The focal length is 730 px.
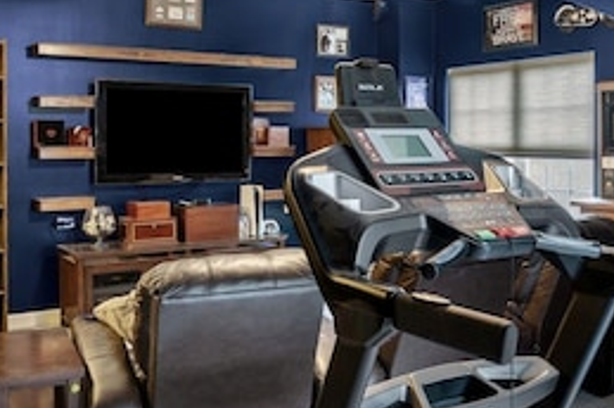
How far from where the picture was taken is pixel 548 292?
349cm

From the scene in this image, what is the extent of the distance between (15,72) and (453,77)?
3.84 m

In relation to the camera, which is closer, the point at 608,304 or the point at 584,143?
the point at 608,304

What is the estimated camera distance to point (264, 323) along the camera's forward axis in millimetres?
2465

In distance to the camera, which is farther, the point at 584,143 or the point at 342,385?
the point at 584,143

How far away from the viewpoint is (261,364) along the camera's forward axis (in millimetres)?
2520

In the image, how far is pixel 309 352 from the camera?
2594 mm

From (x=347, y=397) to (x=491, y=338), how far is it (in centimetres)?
47

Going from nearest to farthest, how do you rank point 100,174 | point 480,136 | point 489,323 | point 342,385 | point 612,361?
point 489,323 → point 342,385 → point 612,361 → point 100,174 → point 480,136

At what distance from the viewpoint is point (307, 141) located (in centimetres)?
661

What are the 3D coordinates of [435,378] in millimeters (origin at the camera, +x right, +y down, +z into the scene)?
(317, 431, 1848)

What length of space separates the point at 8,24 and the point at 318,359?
12.4 feet

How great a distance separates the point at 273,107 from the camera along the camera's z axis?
6311 millimetres

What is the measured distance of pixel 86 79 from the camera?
5.57 m

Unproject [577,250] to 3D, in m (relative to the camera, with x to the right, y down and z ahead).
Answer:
(0.59, 0.10, 1.62)

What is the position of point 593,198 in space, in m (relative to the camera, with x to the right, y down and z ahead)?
(2.12, -0.05, 5.48)

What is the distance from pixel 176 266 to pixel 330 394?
965mm

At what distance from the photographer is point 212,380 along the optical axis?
97.0 inches

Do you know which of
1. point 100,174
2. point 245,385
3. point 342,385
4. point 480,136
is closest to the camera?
point 342,385

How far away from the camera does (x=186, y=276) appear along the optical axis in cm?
236

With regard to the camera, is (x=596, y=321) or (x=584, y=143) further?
(x=584, y=143)

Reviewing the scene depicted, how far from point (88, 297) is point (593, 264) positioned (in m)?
3.92

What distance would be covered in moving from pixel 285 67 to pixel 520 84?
2.02 m
